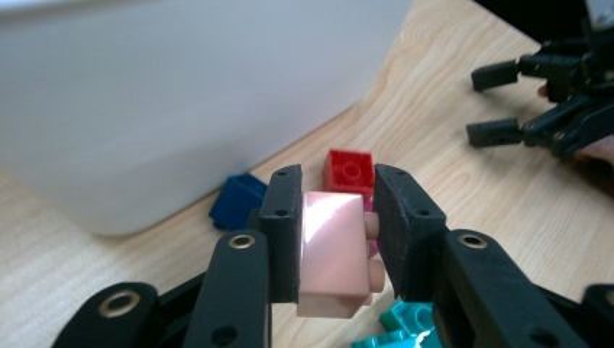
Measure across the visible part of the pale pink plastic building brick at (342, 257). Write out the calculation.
True size ≈ 3.8 cm
Edge pixels: (339, 316), (346, 193)
Size in the image = sqrt((346 - 339)^2 + (316 - 193)^2) = 123 px
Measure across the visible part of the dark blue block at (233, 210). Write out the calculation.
True size ≈ 4.0 cm
Edge pixels: (223, 230), (253, 176)
Size in the image = sqrt((253 - 223)^2 + (230 - 176)^2) = 62 px
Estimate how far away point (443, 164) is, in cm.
26.8
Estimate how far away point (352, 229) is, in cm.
9.4
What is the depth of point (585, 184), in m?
0.29
